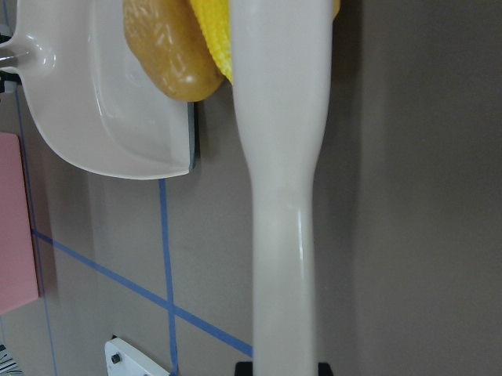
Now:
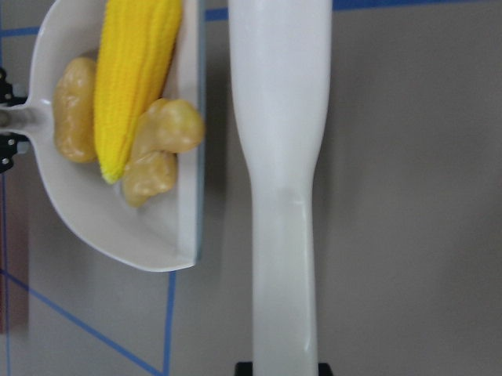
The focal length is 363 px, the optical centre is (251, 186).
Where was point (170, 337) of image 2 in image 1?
[168, 255]
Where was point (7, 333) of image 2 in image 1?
[43, 295]
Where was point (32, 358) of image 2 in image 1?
[64, 316]
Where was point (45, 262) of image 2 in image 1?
[61, 208]
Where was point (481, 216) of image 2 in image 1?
out of view
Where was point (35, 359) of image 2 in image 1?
[66, 317]
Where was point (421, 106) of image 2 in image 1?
out of view
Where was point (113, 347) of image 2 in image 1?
[122, 284]
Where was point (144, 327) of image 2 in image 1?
[145, 251]
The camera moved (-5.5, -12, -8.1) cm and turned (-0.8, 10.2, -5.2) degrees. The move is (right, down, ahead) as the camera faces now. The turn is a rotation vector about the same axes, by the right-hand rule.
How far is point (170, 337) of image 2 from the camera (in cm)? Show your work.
Match in image 1: (168, 255)
Lens distortion: small
Without the rotation = (168, 255) rotated by (0.8, -10.2, 5.2) degrees = (90, 243)
Disparity in y = 243 − 337 = -94 px
Pixels from centre = 243 − 186 = 57 px
Depth = (focal length × move down − pixels from centre × move ahead) / disparity = (363 × (-12) − 57 × (-8.1)) / (-94) = (-4356 − (-461.7)) / (-94) = -3894.3 / (-94) = 41.4 cm
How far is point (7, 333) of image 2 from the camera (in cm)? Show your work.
Match in image 1: (43, 295)
Lens distortion: small
Without the rotation = (43, 295) rotated by (0.8, -10.2, 5.2) degrees = (-63, 279)
Disparity in x = -63 − 7 = -70 px
Pixels from centre = -63 − 251 = -314 px
Depth = (focal length × move right − pixels from centre × move ahead) / disparity = (363 × (-5.5) − (-314) × (-8.1)) / (-70) = (-1996.5 − 2543.4) / (-70) = -4539.9 / (-70) = 64.9 cm
